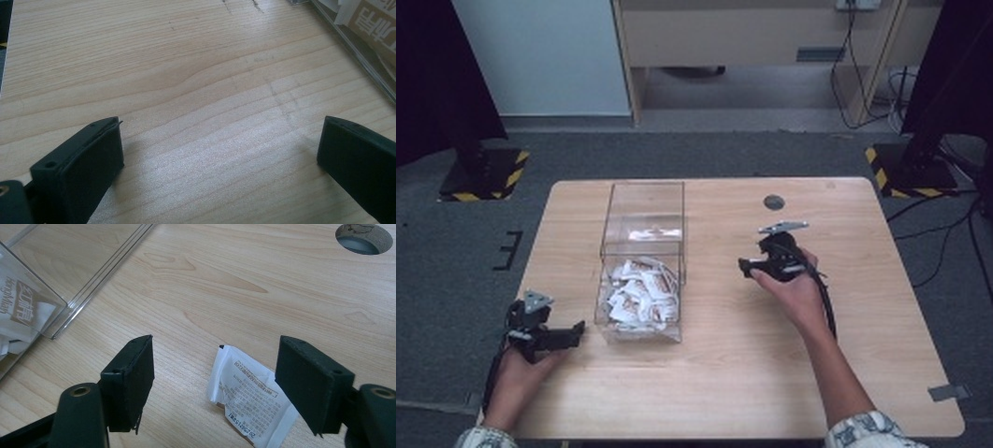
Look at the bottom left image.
What depth would a depth sensor at the camera report for the table at pixel (261, 303)?
17.3 centimeters.
Along the viewing direction, how far away is point (362, 319)?
15.8 centimeters.
What's the as-the-crow-flies distance from point (362, 319) to the table at pixel (261, 303)?
7.8 centimeters.
Of point (108, 236) and point (237, 348), which lies nearer to the camera?
Point (237, 348).
Can you see whether point (192, 298) or point (126, 249) is farther from the camera?
Point (126, 249).
camera to point (222, 374) distance pls
13.0 centimeters.
Estimate the camera's range to point (323, 324).
15.9 centimeters.
dist point (237, 348) to point (323, 324)?
7.3 centimeters.
